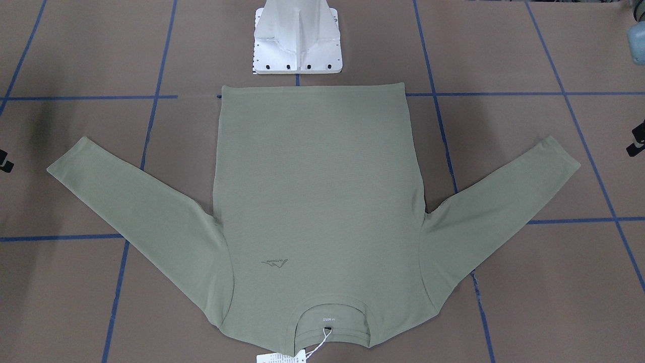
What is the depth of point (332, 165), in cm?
91.0
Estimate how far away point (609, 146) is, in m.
0.97
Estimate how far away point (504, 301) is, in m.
0.78
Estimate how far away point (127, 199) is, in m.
0.84
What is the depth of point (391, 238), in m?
0.83
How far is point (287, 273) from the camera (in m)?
0.79
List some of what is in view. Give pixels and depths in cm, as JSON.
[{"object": "olive green long-sleeve shirt", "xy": [319, 202], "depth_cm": 86.0}, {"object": "white paper price tag", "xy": [300, 357], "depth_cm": 71.4}]
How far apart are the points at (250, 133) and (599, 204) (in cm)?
92.8
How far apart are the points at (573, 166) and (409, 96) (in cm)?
47.3
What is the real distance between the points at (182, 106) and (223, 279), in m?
0.50
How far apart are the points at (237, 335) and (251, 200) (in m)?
0.30
